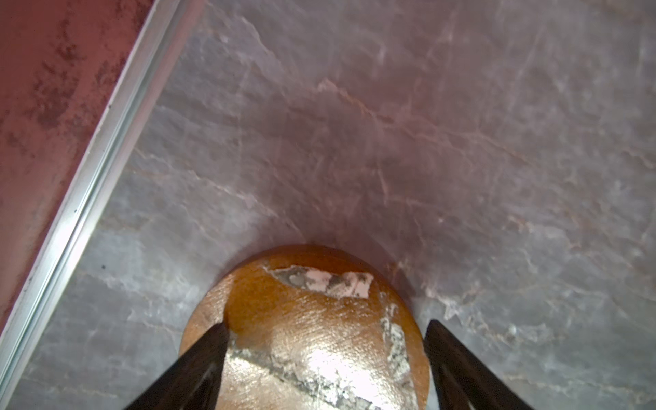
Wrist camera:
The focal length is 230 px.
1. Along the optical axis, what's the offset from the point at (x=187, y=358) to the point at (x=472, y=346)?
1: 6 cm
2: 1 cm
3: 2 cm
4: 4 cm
4
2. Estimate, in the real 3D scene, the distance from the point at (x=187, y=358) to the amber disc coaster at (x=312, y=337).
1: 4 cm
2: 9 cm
1
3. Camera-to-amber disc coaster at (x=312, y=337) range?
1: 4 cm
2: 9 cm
2
